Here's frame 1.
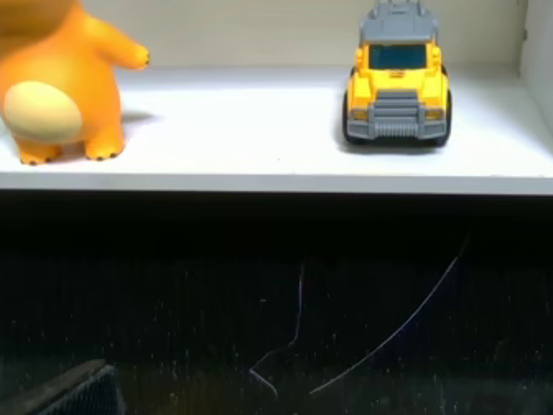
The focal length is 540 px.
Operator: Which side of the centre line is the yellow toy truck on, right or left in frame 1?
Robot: right
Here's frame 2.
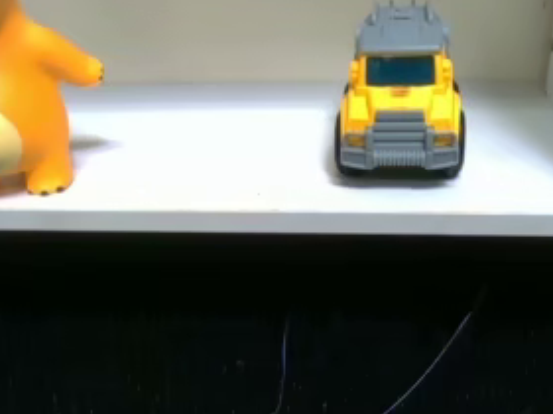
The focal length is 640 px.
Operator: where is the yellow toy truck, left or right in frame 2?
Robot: right
